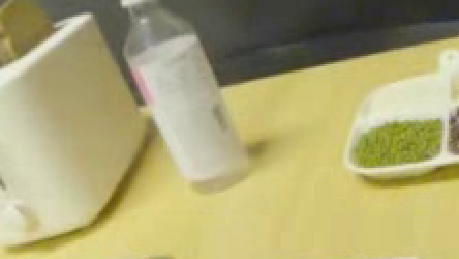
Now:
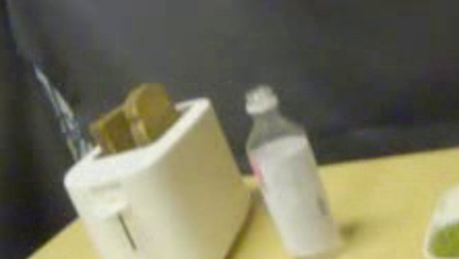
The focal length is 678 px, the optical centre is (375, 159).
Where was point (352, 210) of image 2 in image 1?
[261, 126]
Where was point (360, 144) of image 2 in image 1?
[271, 60]
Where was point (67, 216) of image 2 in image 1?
out of view
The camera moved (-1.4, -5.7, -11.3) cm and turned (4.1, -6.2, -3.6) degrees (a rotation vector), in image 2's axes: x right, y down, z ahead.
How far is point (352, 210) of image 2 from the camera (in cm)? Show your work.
Same point in image 1: (261, 126)
Lens distortion: too large to triangulate
Estimated depth ≈ 73.3 cm
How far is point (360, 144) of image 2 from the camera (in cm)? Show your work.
Same point in image 1: (271, 60)
Lens distortion: too large to triangulate
Estimated depth ≈ 100.4 cm
